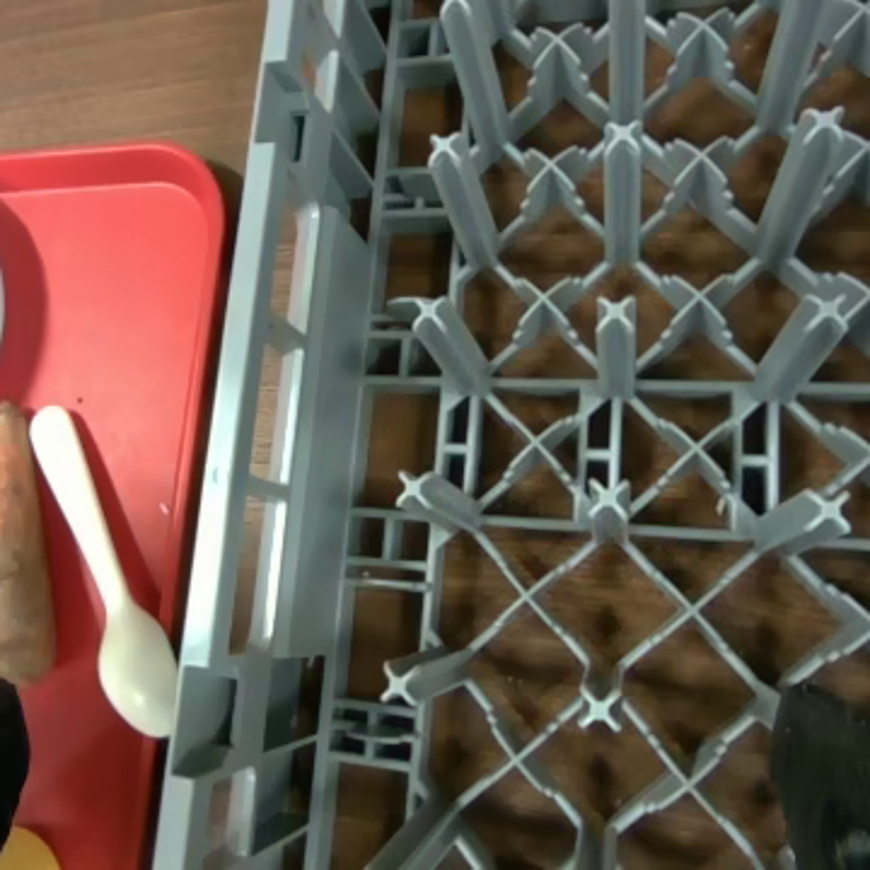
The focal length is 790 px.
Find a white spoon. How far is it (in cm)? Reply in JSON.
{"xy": [134, 644], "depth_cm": 31.2}
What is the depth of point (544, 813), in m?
0.275
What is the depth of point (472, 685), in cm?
27.7
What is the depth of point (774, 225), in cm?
25.3
